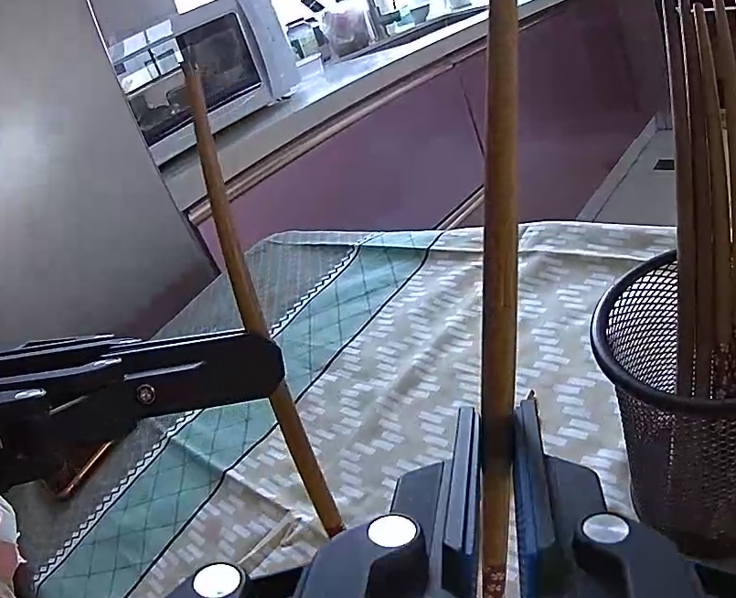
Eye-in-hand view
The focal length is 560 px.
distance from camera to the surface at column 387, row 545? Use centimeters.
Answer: 7.8
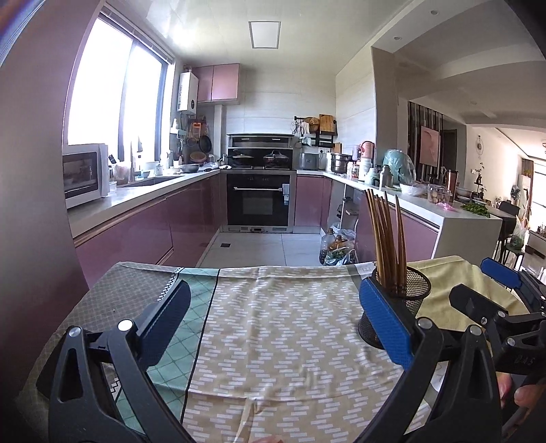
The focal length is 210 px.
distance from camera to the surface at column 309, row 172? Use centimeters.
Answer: 242.7
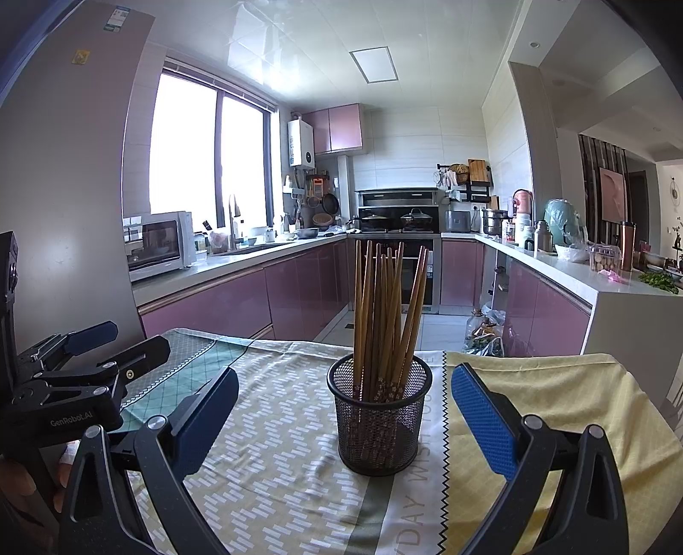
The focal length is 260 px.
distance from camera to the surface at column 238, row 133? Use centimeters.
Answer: 189.4
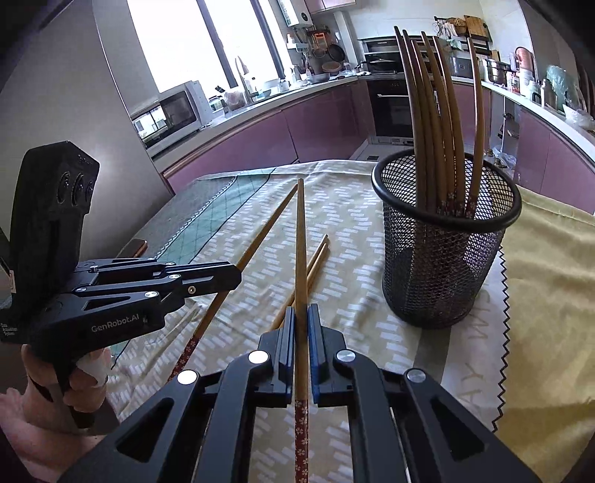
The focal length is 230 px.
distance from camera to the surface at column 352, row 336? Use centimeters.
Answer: 15.6
